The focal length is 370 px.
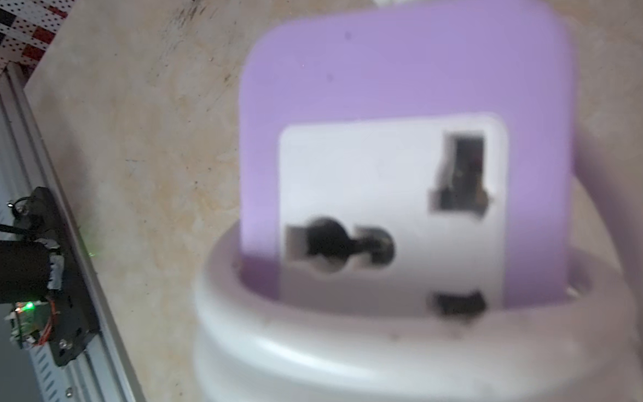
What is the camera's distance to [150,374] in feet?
1.297

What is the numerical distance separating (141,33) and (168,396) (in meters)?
0.366

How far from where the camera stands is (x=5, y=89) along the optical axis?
2.097 feet

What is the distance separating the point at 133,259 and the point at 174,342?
0.101 m

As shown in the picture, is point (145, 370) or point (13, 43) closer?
point (145, 370)

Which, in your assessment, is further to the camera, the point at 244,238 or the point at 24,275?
the point at 24,275

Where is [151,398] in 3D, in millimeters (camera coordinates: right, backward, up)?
(-160, -390, -180)

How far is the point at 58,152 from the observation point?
546 millimetres

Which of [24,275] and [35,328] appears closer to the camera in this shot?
[24,275]

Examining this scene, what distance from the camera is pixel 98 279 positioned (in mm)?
463

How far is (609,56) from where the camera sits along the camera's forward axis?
20.1 centimetres

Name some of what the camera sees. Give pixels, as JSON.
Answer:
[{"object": "coils", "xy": [412, 388]}]

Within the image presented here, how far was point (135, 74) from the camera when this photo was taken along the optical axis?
47.6 centimetres

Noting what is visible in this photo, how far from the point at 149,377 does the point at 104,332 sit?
0.078 meters

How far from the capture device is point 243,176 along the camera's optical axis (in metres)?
0.065

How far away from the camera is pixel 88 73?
0.530 metres

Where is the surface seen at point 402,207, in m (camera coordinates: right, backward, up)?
(0.012, -0.053, -0.001)

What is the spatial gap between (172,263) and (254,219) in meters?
0.363
